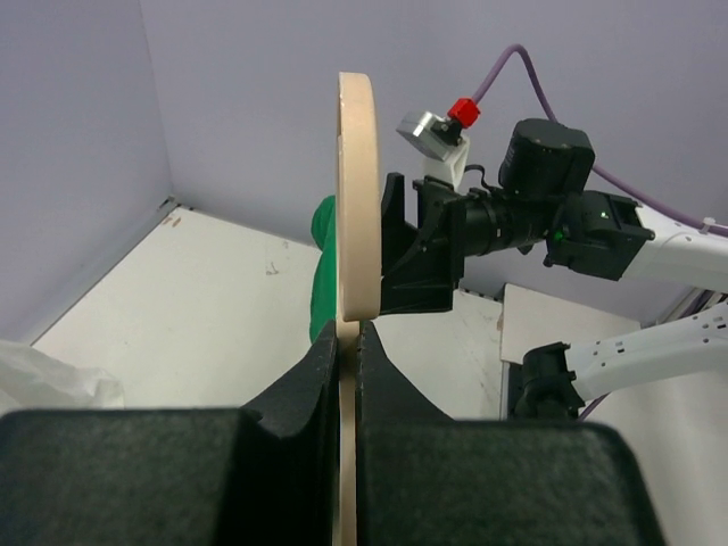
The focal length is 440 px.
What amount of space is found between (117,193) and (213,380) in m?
0.404

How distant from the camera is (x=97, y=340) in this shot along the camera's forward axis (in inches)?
26.52

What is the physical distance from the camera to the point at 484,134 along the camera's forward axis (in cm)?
72.0

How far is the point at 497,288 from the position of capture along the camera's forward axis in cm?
90.0

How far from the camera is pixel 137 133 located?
0.801 meters

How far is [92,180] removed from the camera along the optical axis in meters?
0.731

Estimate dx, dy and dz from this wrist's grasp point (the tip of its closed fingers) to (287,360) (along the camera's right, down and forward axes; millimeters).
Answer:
(-125, 108, 556)

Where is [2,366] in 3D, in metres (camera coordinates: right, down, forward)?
(-0.334, 0.082, 0.398)

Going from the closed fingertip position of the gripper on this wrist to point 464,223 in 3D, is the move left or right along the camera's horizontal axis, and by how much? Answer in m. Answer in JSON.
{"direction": "right", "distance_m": 0.085}

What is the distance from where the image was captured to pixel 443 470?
3.2 centimetres

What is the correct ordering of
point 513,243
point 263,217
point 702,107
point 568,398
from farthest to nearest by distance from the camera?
point 263,217
point 702,107
point 568,398
point 513,243

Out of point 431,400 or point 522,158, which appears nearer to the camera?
point 522,158

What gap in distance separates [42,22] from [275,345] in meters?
0.540

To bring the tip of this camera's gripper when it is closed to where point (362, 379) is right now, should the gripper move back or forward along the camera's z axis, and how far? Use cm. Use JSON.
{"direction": "back", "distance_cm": 4.9}

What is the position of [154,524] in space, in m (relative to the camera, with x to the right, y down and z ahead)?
(-0.015, 0.017, 0.030)

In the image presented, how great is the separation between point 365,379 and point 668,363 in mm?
539

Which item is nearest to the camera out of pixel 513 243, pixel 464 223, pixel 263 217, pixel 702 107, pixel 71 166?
pixel 464 223

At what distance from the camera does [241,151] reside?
860 mm

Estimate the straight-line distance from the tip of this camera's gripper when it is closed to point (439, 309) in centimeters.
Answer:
25.6

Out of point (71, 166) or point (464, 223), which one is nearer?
point (464, 223)

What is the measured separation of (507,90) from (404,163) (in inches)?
8.13

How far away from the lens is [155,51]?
0.773 m

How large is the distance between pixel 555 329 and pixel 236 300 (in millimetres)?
585

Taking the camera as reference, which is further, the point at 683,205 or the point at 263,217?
the point at 263,217

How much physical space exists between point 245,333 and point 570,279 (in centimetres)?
60.8

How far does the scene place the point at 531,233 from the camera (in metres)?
0.423

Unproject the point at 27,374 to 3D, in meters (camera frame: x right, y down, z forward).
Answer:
(-0.334, 0.096, 0.426)
